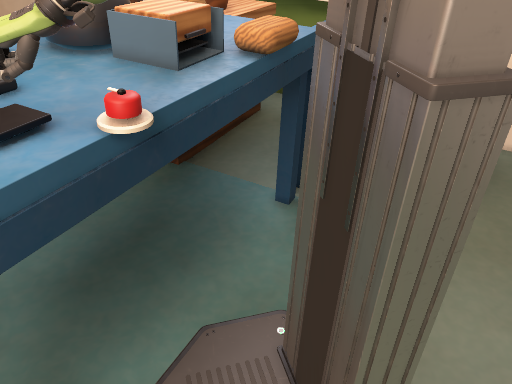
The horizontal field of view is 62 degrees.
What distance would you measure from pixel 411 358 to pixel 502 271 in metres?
1.185

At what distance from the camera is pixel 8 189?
2.043 feet

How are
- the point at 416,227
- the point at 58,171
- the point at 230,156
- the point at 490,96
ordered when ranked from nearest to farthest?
the point at 490,96
the point at 416,227
the point at 58,171
the point at 230,156

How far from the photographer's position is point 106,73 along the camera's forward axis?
105.4 cm

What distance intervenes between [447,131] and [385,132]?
0.067 m

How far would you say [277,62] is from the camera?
1.316 meters

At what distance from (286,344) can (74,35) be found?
97.5 cm

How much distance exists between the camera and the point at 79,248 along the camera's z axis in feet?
5.306

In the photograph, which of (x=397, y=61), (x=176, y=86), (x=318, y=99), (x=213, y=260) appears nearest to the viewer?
(x=397, y=61)

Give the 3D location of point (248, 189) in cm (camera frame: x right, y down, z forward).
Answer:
(-3.5, -1.2, 200.4)

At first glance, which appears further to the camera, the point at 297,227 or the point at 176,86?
the point at 176,86

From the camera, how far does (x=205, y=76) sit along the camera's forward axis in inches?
41.74

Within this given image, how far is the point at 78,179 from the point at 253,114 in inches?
83.61

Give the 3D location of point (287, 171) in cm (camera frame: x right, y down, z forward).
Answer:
(13.5, -8.8, 182.4)

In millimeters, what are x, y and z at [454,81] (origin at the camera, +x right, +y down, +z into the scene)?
(180, -100, 386)

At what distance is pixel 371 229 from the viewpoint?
517 millimetres

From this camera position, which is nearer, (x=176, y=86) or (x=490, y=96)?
(x=490, y=96)

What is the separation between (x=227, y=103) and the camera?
3.627 feet

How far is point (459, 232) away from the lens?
1.663 ft

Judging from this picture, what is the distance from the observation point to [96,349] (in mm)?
1249

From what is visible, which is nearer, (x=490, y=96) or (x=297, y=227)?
(x=490, y=96)

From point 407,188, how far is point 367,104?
0.356ft

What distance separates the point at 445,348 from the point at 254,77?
3.270ft
